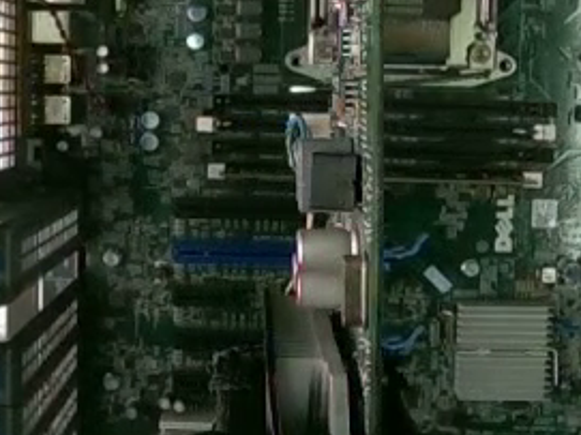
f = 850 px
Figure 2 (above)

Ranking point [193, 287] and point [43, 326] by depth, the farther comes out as point [193, 287].
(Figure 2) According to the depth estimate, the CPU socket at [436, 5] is 0.370 m from the camera.
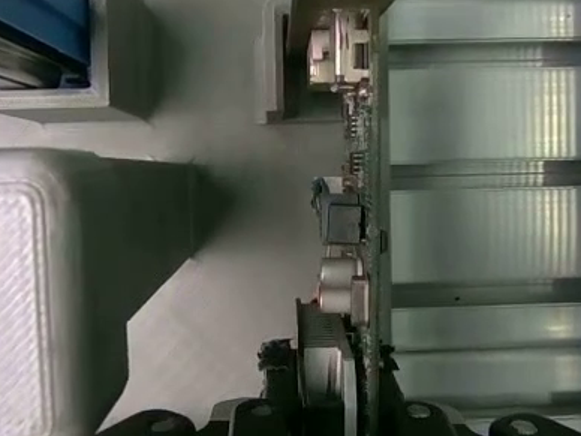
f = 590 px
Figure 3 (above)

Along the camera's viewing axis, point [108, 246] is 0.061 m out.
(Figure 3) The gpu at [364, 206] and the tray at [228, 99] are 0.083 m apart.
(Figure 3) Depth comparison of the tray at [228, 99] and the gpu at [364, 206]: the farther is the tray.
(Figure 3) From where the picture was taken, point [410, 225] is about 0.196 m away.
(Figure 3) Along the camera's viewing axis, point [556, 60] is 0.190 m out.
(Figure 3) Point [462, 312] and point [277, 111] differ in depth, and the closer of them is point [277, 111].
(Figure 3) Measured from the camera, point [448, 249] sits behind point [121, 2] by 0.039 m.
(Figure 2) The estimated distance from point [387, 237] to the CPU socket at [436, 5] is 0.107 m.
